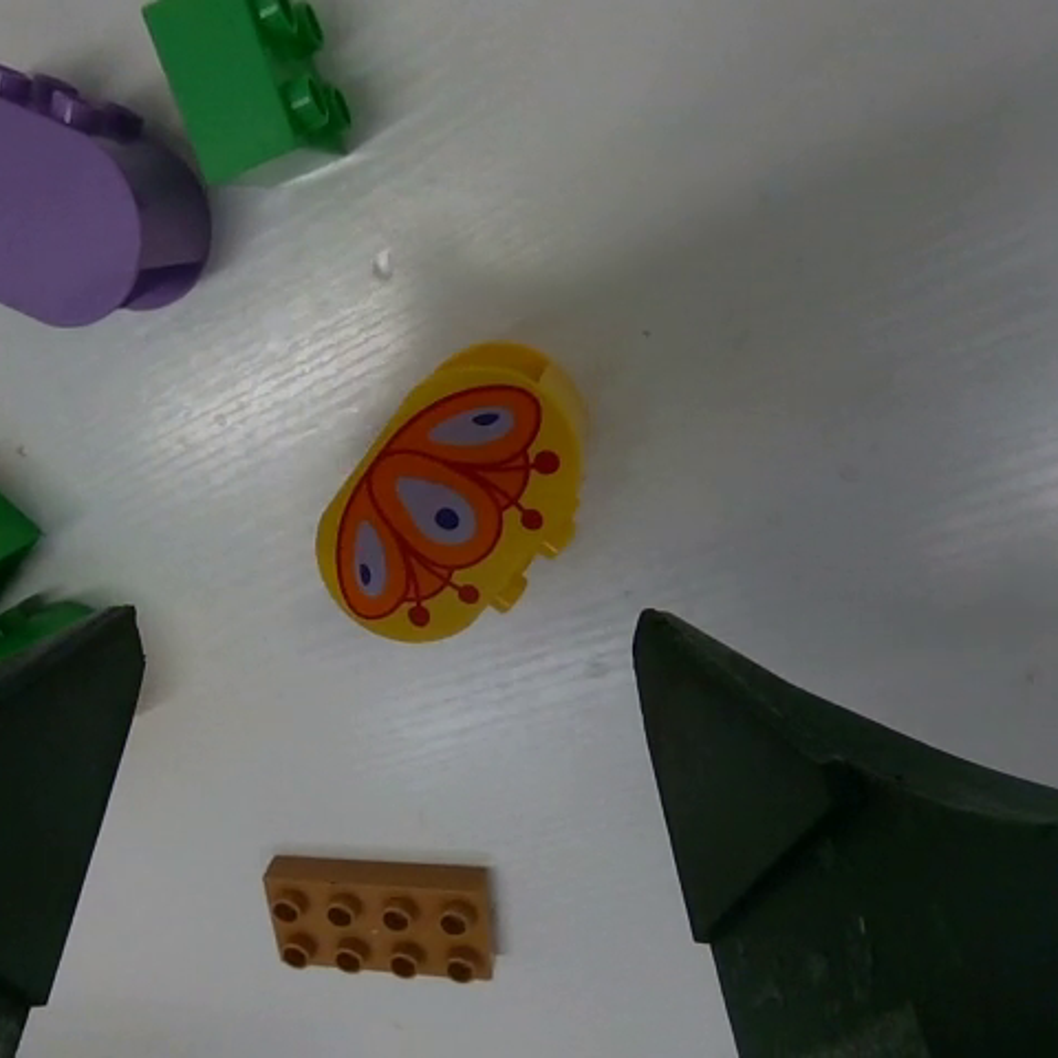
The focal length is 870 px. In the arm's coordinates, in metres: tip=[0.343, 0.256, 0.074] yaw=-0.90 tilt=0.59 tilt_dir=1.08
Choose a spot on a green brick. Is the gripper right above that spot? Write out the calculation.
Green brick: at (254, 100)
Spot straight below the gripper: (426, 573)
Error right in the image ≈ -0.032 m
Error up in the image ≈ 0.088 m
Image right, in the arm's axes = (cos(yaw), sin(yaw)) = (cos(-0.90), sin(-0.90)) = (0.622, -0.783)
Image up, in the arm's axes = (-sin(yaw), cos(yaw)) = (0.783, 0.622)
Move = error right × image right + error up × image up = -0.032 × (0.622, -0.783) + 0.088 × (0.783, 0.622) = (0.049, 0.080) m
Goal = tip + move = (0.343, 0.256) + (0.049, 0.080) = (0.392, 0.336) m
Length of the move = √(0.049² + 0.080²) = 0.094 m
Lined up (within 0.02 m)? 0.094 ≥ 0.02, so no
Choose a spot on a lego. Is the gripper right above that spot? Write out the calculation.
Lego: at (18, 188)
Spot straight below the gripper: (426, 573)
Error right in the image ≈ -0.082 m
Error up in the image ≈ 0.074 m
Image right, in the arm's axes = (cos(yaw), sin(yaw)) = (cos(-0.90), sin(-0.90)) = (0.622, -0.783)
Image up, in the arm's axes = (-sin(yaw), cos(yaw)) = (0.783, 0.622)
Move = error right × image right + error up × image up = -0.082 × (0.622, -0.783) + 0.074 × (0.783, 0.622) = (0.007, 0.110) m
Goal = tip + move = (0.343, 0.256) + (0.007, 0.110) = (0.350, 0.366) m
Length of the move = √(0.007² + 0.110²) = 0.110 m
Lined up (within 0.02 m)? 0.110 ≥ 0.02, so no
